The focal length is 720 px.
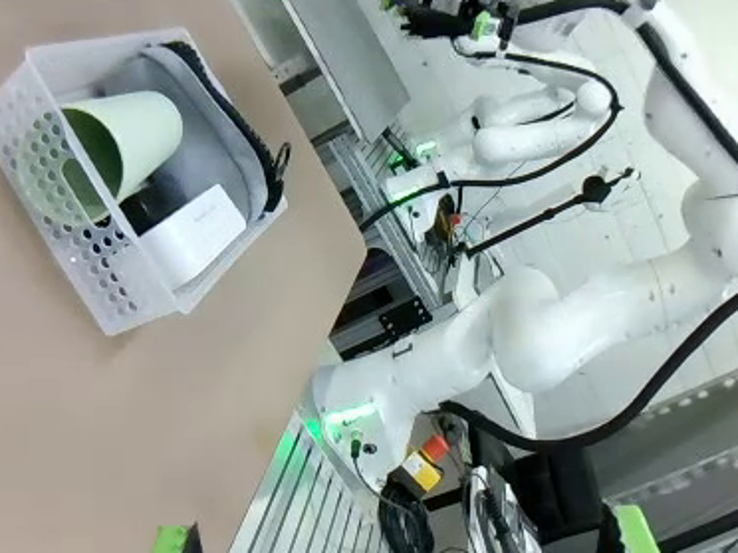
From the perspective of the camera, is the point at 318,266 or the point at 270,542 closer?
the point at 270,542

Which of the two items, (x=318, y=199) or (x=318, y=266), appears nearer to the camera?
(x=318, y=266)

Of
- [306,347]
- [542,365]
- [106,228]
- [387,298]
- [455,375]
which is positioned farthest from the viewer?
[387,298]

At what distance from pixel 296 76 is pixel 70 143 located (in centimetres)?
171.6

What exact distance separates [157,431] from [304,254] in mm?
447

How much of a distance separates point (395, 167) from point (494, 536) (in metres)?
1.475

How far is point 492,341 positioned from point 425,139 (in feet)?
5.722

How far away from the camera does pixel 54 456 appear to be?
1.335ft

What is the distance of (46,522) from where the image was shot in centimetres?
37.9

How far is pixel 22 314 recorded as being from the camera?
434mm

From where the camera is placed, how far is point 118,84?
0.610 metres

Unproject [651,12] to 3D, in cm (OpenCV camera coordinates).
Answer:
(31.6, -29.7, 73.2)

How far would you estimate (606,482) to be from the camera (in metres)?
3.034

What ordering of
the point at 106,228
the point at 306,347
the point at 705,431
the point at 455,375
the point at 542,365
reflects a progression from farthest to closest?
the point at 705,431
the point at 455,375
the point at 542,365
the point at 306,347
the point at 106,228

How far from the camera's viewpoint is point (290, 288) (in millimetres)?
841

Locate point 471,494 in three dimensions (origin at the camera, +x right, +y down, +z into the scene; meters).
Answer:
(0.183, 0.385, 1.231)

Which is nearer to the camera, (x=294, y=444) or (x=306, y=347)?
(x=306, y=347)

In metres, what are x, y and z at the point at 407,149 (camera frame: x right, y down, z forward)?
(0.141, -0.461, 2.593)

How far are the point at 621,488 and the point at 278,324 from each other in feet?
8.752

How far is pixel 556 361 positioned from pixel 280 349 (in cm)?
37.4

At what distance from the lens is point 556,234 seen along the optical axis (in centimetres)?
312.9

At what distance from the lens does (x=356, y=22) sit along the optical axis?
253.4cm

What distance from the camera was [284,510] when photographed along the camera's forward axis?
0.883 m
